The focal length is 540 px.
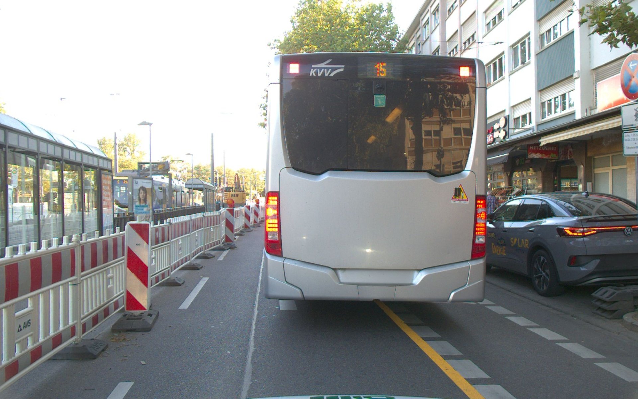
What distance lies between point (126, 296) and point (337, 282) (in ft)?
8.66

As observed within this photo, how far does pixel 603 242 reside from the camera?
25.8 ft

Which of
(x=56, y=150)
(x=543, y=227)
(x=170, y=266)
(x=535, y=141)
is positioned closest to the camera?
(x=543, y=227)

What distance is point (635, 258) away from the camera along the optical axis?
25.8 feet

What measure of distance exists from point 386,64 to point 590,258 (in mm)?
4413

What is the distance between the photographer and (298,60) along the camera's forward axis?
586 centimetres

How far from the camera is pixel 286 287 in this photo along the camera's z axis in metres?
5.83

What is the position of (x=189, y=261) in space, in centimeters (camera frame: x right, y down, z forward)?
(-286, 132, 1141)

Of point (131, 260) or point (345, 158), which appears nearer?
point (345, 158)

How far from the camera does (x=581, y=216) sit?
8063mm

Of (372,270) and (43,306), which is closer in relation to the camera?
(43,306)

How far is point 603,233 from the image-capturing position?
7.91 metres

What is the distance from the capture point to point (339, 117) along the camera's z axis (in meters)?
5.82

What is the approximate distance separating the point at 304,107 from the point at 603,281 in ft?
17.3

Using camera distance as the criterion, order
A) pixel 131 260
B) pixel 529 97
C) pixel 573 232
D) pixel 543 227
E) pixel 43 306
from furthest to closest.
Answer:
1. pixel 529 97
2. pixel 543 227
3. pixel 573 232
4. pixel 131 260
5. pixel 43 306

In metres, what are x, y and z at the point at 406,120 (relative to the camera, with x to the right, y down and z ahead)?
(0.91, -0.79, 5.89)

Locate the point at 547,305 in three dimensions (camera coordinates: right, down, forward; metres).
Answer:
(3.38, 1.57, 8.13)

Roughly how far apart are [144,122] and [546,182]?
17.3 meters

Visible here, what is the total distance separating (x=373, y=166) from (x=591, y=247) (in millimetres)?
4081

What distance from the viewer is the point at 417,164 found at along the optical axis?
19.2ft

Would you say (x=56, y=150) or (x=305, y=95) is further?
(x=56, y=150)

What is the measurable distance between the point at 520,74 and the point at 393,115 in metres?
21.3

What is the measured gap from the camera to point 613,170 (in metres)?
18.0
